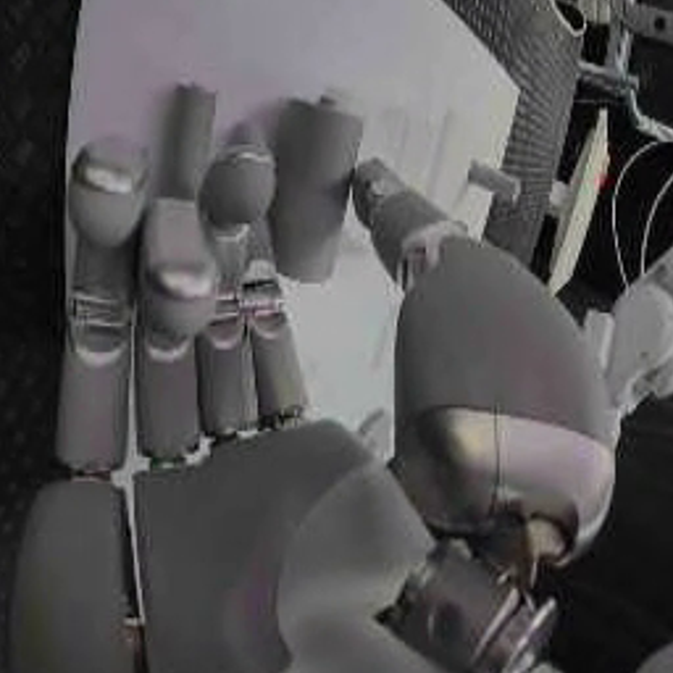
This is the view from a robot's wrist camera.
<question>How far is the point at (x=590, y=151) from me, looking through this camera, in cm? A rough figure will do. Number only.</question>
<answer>102</answer>
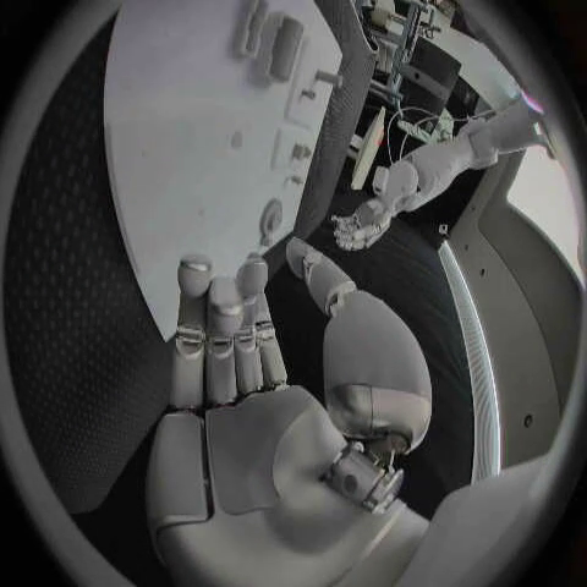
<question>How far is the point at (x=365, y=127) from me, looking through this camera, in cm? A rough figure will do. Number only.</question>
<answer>161</answer>
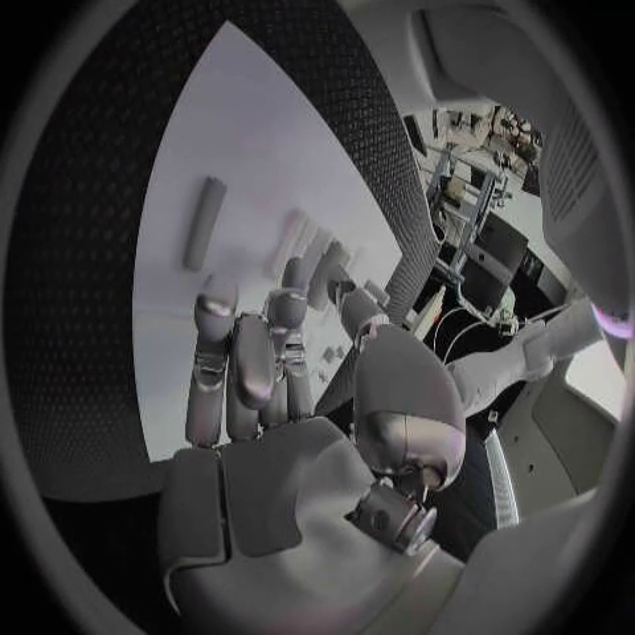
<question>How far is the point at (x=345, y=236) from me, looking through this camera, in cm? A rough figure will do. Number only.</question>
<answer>20</answer>
